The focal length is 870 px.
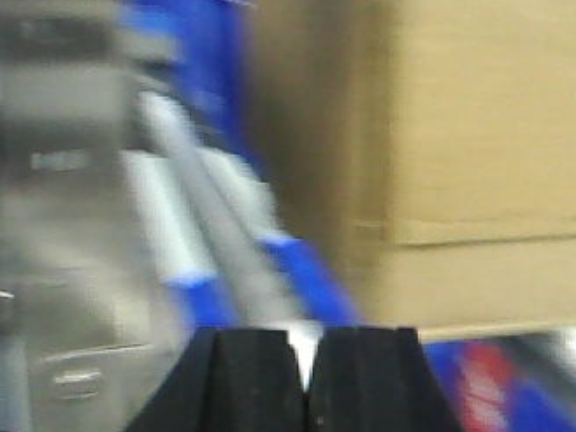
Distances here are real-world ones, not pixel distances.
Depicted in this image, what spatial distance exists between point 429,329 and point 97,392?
17.3cm

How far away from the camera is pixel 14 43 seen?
0.299 m

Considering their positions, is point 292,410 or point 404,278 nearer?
point 292,410

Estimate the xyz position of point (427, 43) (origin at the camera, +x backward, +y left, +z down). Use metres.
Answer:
(-0.388, -0.063, -0.078)

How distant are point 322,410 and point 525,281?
380 millimetres

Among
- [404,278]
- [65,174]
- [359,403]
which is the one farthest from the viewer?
[404,278]

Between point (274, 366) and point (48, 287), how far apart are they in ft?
0.851

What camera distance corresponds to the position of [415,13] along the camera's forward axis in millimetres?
382

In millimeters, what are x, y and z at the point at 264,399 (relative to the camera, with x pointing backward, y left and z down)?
(-94, 3, 19)

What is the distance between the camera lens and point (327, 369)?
0.095 metres

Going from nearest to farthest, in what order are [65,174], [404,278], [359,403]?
[359,403] → [65,174] → [404,278]

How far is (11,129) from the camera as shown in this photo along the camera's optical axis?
310 mm

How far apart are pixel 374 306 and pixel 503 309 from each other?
69mm

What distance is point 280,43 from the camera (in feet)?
1.793

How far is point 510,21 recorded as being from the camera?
15.50 inches

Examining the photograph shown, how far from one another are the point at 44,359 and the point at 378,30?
0.205 metres

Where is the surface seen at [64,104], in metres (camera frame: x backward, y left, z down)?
(-0.313, 0.081, -0.041)

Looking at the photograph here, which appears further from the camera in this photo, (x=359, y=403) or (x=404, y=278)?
(x=404, y=278)

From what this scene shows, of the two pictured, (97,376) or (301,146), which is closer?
(97,376)

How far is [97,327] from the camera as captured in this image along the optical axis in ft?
1.169

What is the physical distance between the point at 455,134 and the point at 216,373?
32.6cm

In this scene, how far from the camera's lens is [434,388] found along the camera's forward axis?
95 mm

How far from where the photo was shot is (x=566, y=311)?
1.544 ft
